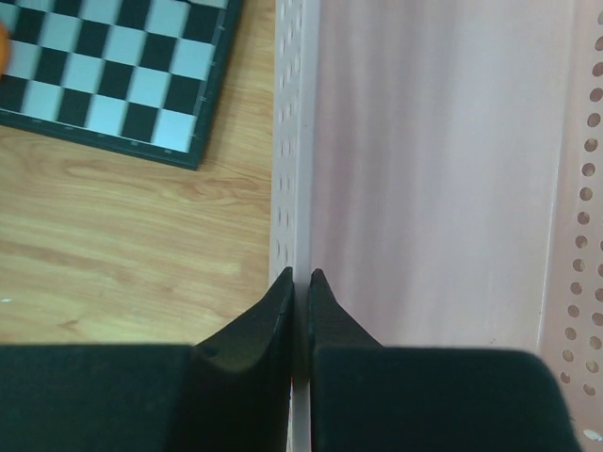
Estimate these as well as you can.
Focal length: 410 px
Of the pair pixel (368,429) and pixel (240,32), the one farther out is pixel (240,32).
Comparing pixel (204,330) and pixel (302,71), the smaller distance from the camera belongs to pixel (302,71).
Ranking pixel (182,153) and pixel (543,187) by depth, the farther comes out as pixel (182,153).
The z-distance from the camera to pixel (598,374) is 0.229 m.
